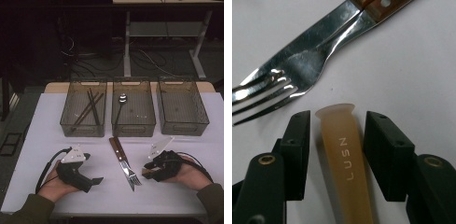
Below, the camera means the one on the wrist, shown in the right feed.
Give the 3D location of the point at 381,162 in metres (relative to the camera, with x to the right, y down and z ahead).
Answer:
(0.014, 0.019, 0.078)

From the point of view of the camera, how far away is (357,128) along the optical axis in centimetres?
9.7

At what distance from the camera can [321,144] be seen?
0.094 m

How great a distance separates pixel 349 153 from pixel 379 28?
89mm

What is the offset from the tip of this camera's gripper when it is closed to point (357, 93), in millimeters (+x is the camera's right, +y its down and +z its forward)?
(13, -17, 9)

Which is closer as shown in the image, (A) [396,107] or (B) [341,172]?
(B) [341,172]

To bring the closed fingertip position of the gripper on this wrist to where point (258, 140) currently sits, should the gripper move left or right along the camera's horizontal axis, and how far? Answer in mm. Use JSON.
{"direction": "left", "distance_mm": 42}

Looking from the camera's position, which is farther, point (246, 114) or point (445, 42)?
point (445, 42)

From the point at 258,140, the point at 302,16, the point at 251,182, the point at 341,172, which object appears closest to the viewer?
the point at 251,182

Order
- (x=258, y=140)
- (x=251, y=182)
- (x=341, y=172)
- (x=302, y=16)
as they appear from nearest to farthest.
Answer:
(x=251, y=182) < (x=341, y=172) < (x=258, y=140) < (x=302, y=16)

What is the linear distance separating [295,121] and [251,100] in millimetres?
49

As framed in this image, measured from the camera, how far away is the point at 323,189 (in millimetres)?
103

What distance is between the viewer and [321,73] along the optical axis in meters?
0.124

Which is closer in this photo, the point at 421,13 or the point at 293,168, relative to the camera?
the point at 293,168

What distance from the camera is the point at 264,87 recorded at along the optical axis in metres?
0.116

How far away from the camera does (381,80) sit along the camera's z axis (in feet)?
0.410

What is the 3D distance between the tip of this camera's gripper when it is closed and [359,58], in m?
0.046

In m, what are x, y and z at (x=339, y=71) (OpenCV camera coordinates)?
(-0.003, -0.025, 0.125)

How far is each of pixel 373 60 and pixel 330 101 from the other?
38mm

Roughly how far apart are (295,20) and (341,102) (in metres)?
0.067

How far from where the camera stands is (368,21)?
128mm

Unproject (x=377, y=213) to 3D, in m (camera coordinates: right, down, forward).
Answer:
(0.014, 0.045, 0.092)

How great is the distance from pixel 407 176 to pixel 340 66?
0.077 m

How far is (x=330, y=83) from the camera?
4.80 inches

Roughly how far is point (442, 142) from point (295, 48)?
0.100 meters

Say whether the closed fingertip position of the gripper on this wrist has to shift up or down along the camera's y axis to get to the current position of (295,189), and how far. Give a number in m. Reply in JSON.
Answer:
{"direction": "down", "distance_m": 0.020}

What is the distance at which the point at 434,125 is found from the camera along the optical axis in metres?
0.118
